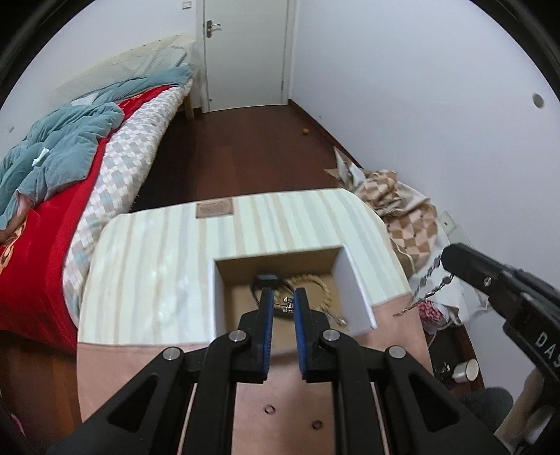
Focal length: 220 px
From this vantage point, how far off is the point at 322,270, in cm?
Around 32.4 cm.
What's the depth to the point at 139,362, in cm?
Depth: 22.0 cm.
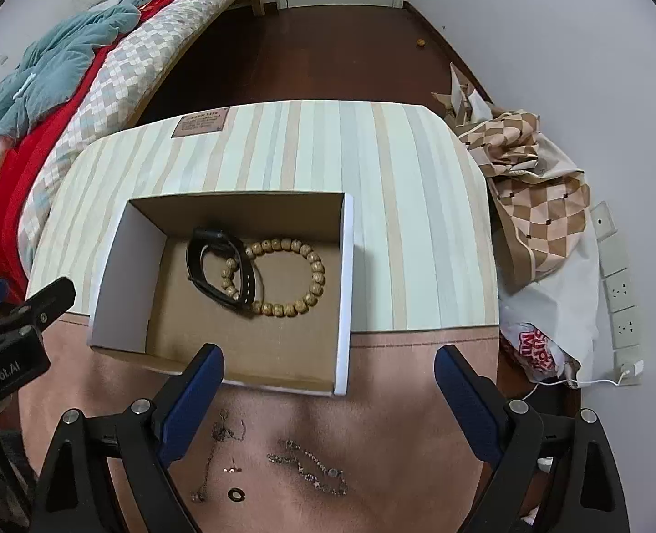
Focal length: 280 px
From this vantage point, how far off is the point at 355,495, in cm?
Around 16.6 cm.
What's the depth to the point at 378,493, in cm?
Depth: 16.6 cm.
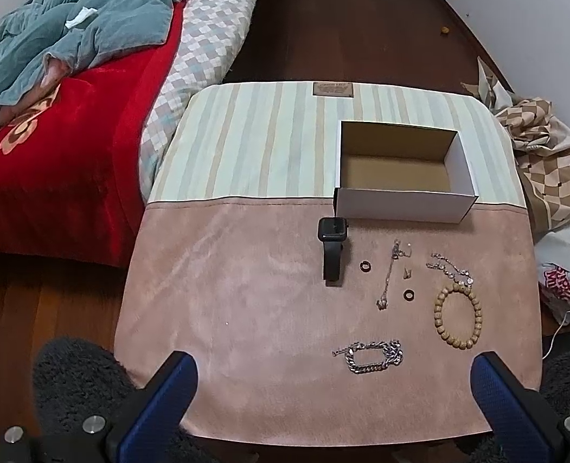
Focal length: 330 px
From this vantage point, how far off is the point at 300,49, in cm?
Around 145.0 cm.
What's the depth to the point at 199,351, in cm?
Depth: 37.9 cm.
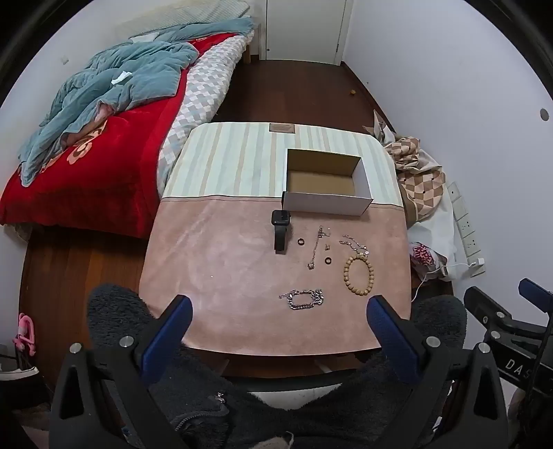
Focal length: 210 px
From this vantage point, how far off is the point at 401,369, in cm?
Around 6.8 cm.
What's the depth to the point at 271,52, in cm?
Depth: 172.0 cm.
